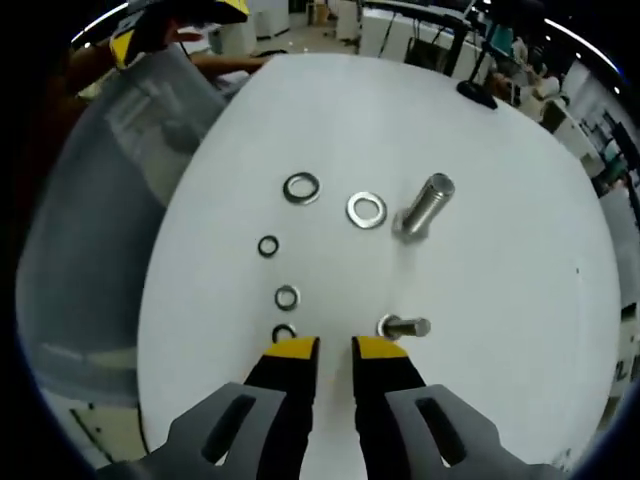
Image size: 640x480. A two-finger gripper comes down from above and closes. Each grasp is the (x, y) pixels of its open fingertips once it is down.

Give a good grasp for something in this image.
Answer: [[407, 188], [443, 230]]

